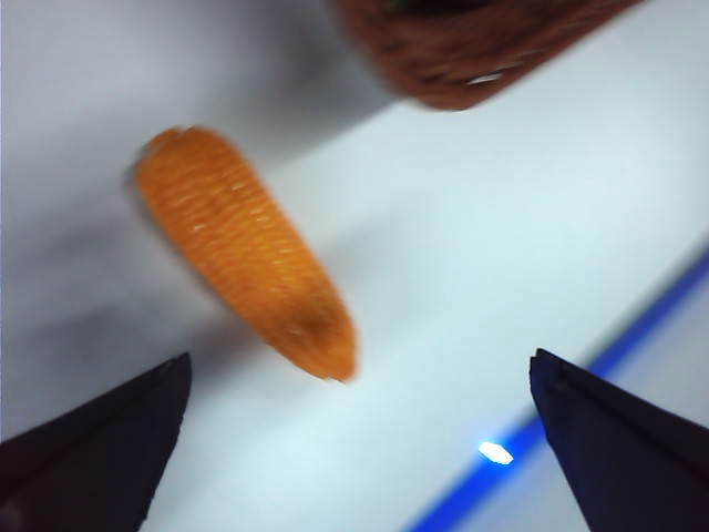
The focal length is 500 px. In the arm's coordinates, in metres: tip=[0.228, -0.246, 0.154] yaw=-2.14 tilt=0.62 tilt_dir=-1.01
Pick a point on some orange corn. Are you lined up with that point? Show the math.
Orange corn: at (203, 193)
Where the gripper would land if it went straight down: (305, 368)
Error right in the picture ≈ -0.044 m
Error up in the picture ≈ 0.069 m
Picture right, in the arm's axes = (cos(yaw), sin(yaw)) = (cos(-2.14), sin(-2.14)) = (-0.539, -0.842)
Picture up, in the arm's axes = (-sin(yaw), cos(yaw)) = (0.842, -0.539)
Move = error right × picture right + error up × picture up = -0.044 × (-0.539, -0.842) + 0.069 × (0.842, -0.539) = (0.082, 0.000) m
New position = tip + move = (0.228, -0.246) + (0.082, 0.000) = (0.310, -0.246) m
Distance to move = √(0.082² + 0.000²) = 0.082 m
Lined up (within 0.02 m)? 0.082 ≥ 0.02, so no
